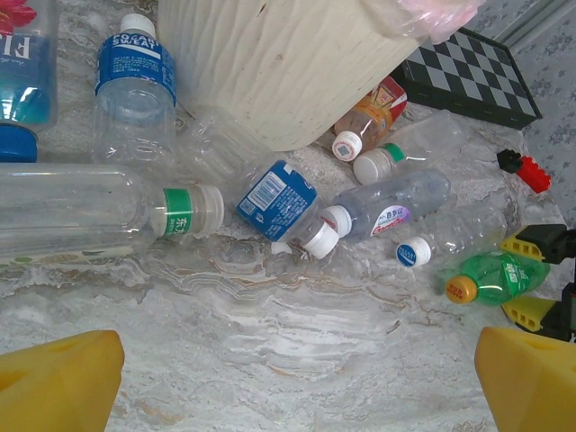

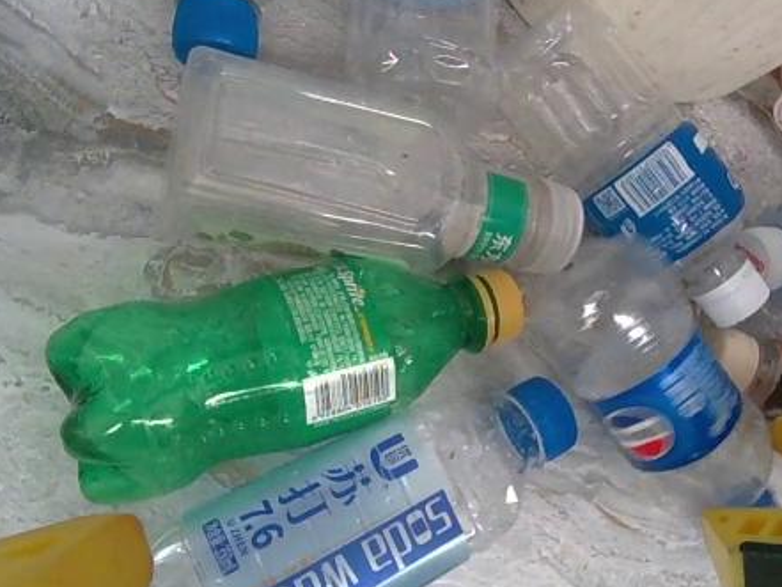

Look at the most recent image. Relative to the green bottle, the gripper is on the right.
